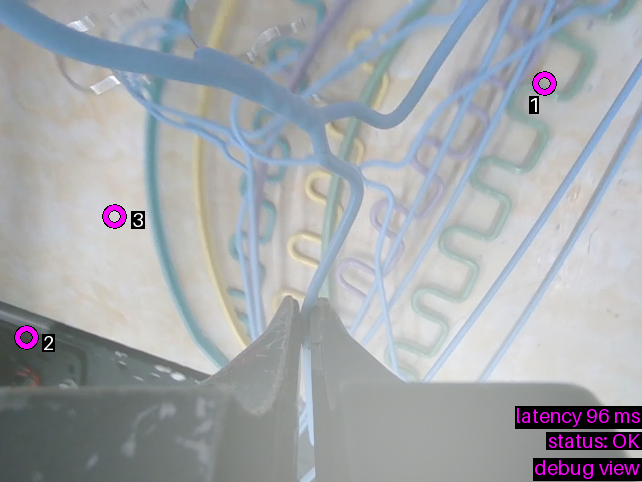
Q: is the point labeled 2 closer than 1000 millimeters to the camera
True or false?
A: true
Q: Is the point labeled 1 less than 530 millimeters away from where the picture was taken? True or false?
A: true
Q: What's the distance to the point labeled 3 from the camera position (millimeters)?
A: The camera is 370 millimeters from the point labeled 3.
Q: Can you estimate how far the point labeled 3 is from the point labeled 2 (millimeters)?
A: Approximately 164 millimeters.
